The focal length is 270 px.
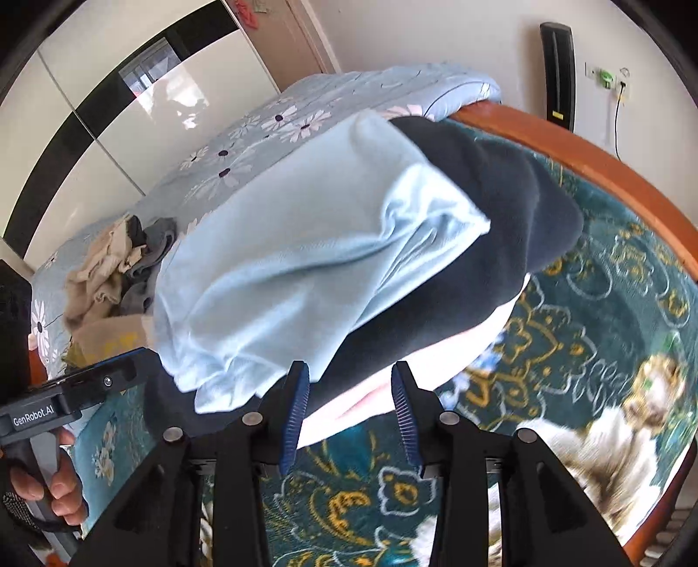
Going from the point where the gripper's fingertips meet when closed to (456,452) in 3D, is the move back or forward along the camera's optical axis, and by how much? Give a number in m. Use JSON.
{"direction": "back", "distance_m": 0.068}

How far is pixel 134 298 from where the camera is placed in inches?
16.26

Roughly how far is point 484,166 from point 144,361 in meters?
0.27

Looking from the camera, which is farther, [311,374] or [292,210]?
[292,210]

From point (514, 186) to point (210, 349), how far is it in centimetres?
23.3

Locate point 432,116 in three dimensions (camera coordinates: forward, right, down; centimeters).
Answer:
(41.5, 16.6, -35.7)

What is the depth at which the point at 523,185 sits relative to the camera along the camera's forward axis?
0.508 ft

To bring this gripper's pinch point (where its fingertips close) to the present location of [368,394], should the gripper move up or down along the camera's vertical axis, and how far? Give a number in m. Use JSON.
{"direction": "down", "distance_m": 0.043}

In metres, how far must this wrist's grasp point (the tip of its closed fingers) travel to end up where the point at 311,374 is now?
0.03

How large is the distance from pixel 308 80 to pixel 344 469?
1502 mm

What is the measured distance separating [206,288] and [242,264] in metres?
0.03

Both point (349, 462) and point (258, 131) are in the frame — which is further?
point (258, 131)

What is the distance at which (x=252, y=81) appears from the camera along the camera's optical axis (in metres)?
1.12

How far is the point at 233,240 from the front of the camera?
0.628ft

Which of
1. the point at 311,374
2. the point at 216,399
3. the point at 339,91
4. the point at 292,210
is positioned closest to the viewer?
the point at 311,374

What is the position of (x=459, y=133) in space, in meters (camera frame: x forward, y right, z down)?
(0.190, 0.099, -0.147)

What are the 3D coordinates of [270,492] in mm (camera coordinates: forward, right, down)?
(221, -82, 204)

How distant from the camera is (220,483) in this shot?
0.05 meters

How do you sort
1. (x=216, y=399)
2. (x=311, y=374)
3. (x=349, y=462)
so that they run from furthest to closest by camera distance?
(x=349, y=462) > (x=216, y=399) > (x=311, y=374)

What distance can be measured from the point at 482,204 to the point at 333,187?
0.358ft

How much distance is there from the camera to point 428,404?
0.284 ft

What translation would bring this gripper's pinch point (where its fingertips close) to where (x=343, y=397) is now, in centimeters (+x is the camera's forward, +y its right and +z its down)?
(7.5, -0.5, 4.1)

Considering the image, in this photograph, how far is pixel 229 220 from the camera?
20.9cm

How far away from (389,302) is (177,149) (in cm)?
168.3

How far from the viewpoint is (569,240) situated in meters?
0.15

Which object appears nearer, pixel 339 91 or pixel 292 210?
pixel 292 210

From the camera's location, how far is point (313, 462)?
227mm
